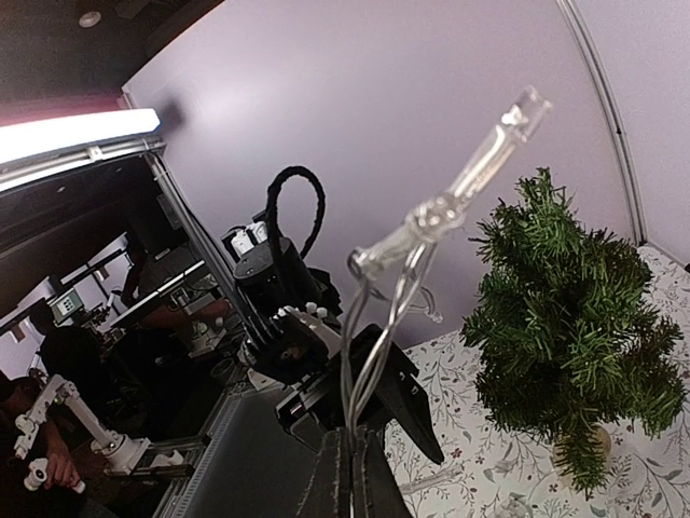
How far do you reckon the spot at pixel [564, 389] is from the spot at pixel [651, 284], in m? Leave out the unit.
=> 0.56
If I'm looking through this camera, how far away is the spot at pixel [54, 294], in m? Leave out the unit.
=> 2.85
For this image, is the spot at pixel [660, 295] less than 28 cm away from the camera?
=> nope
